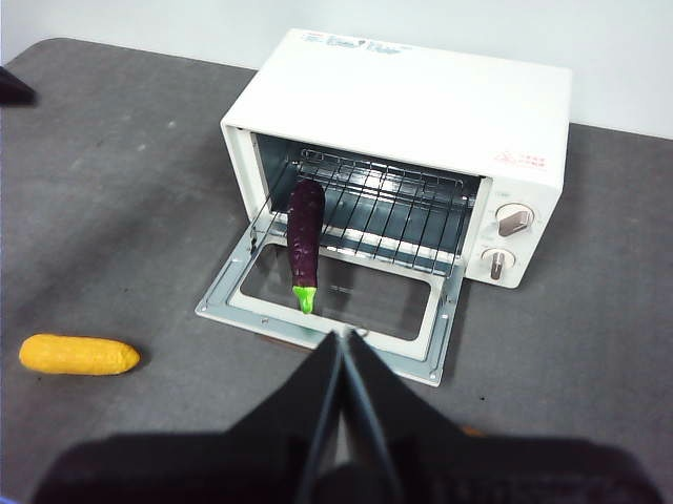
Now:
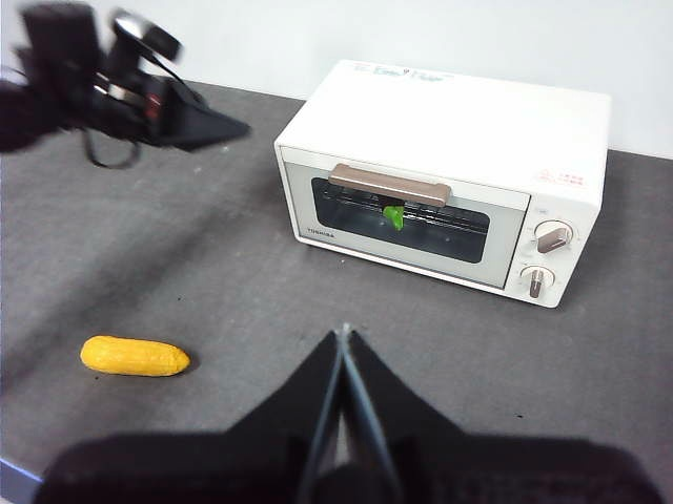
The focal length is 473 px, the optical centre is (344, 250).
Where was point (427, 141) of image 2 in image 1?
[385, 119]
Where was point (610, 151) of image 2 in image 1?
[571, 125]
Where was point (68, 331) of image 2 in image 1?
[6, 329]
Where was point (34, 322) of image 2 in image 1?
out of view
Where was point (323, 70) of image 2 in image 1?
[275, 38]
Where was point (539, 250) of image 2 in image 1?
[501, 233]
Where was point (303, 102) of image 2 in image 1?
[254, 72]
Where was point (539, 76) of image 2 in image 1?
[500, 46]
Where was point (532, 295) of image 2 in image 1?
[493, 277]
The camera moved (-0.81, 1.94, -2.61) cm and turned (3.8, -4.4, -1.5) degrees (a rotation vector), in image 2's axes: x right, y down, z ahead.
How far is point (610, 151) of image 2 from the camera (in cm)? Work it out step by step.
In image 1: (571, 125)
Lens distortion: small
With the camera's turn undone = (571, 125) rotated by (-3.8, 4.4, 1.5) degrees = (617, 160)
Shift in y = 160 - 151 = 9 px, too small to triangulate
Estimated depth: about 81.1 cm
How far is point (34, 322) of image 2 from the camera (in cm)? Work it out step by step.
In image 1: out of view, so can't triangulate
Estimated depth: about 64.9 cm
